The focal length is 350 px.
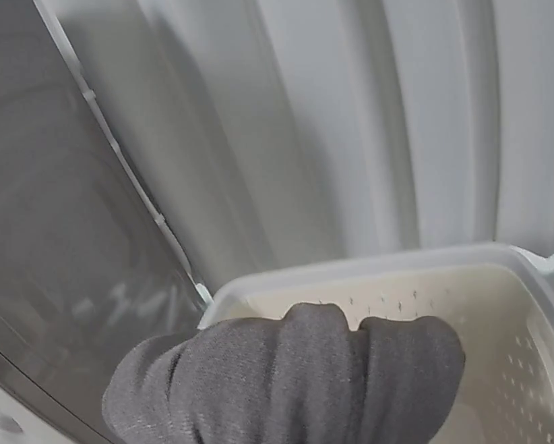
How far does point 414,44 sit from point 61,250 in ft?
2.104

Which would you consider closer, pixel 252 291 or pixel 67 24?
pixel 252 291

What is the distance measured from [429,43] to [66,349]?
71.8 cm

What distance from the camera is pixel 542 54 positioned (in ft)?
1.649

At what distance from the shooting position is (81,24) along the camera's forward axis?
544 mm

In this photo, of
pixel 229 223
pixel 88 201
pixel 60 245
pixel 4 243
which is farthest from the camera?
pixel 229 223

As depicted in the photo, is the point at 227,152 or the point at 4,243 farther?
the point at 227,152

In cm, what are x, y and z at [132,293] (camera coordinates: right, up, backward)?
(-23.3, -11.5, -52.7)

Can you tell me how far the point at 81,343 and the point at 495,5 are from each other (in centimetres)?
84.8

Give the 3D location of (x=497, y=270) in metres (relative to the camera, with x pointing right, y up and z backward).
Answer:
(0.255, -0.053, -0.367)

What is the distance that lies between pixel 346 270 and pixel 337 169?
34.5cm

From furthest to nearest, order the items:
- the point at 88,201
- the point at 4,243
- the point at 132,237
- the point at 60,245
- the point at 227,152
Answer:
1. the point at 227,152
2. the point at 132,237
3. the point at 88,201
4. the point at 60,245
5. the point at 4,243

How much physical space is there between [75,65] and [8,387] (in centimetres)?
48.0

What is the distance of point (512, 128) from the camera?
0.613m

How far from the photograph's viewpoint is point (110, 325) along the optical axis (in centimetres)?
46.7

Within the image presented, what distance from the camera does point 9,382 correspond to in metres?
0.298

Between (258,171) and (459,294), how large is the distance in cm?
43.7

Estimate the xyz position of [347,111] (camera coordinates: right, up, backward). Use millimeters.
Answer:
(129, 200, -623)

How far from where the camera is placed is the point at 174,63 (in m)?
0.626

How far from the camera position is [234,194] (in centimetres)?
75.5

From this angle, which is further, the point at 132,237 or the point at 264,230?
the point at 264,230

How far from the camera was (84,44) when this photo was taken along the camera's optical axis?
1.834 feet

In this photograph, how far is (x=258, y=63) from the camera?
0.626 m
